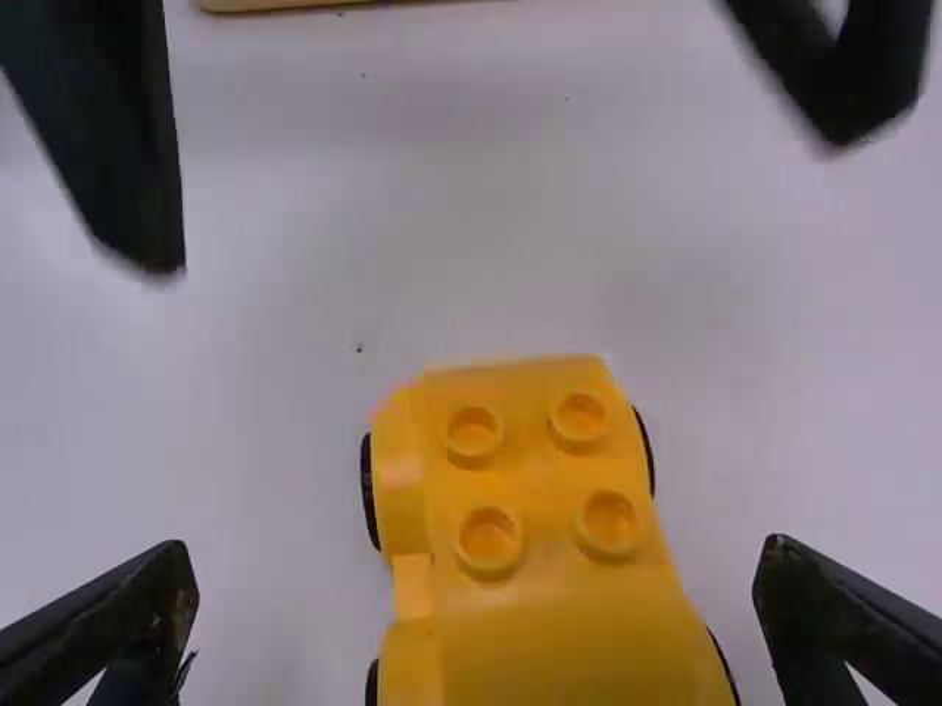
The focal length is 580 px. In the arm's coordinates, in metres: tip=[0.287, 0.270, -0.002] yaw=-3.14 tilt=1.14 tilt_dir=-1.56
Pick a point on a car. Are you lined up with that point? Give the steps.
Car: at (567, 647)
Spot straight below the gripper: (477, 571)
Offset right in the picture ≈ 0.011 m
Offset up in the picture ≈ -0.015 m
Picture right, in the arm's axes = (cos(yaw), sin(yaw)) = (cos(-3.14), sin(-3.14)) = (-1.000, -0.002)
Picture up, in the arm's axes = (-sin(yaw), cos(yaw)) = (0.002, -1.000)
Move = offset right × picture right + offset up × picture up = 0.011 × (-1.000, -0.002) + (-0.015) × (0.002, -1.000) = (-0.011, 0.015) m
New position = tip + move = (0.287, 0.270) + (-0.011, 0.015) = (0.276, 0.285) m
Distance to move = √((-0.011)² + 0.015²) = 0.019 m
Lined up (within 0.02 m)? 0.019 < 0.02, so yes
